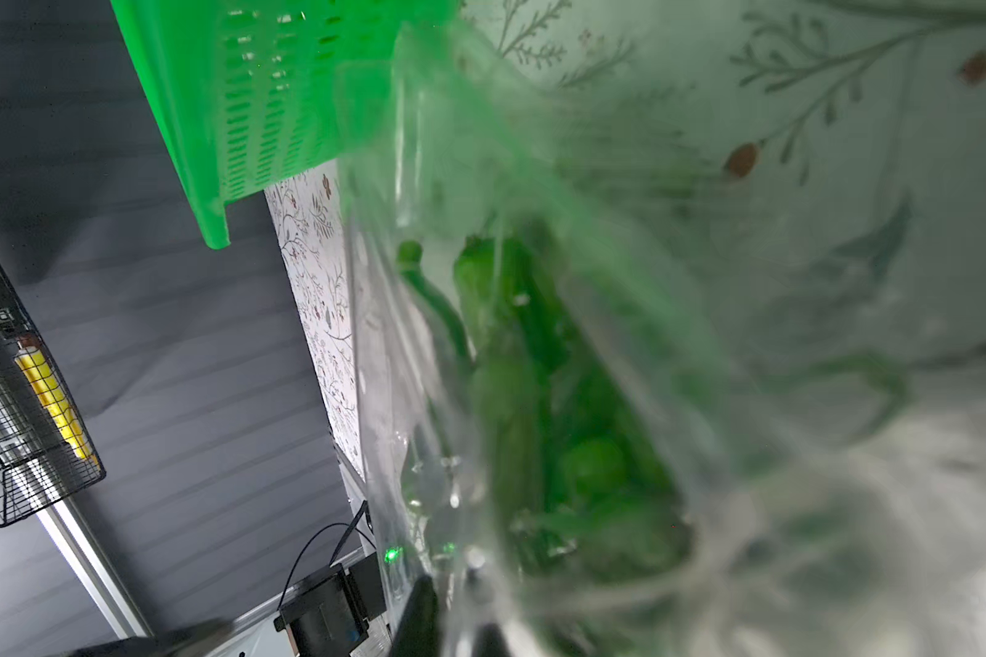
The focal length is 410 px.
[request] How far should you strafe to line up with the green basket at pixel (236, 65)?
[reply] left: 5.8 centimeters
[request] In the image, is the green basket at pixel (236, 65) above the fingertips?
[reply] yes
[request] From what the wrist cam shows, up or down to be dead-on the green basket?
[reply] up
